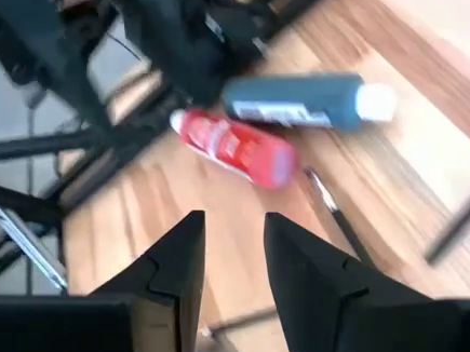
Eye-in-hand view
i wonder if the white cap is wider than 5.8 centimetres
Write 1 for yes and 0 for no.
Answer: 0
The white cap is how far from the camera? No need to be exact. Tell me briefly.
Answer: Approximately 29 centimetres.
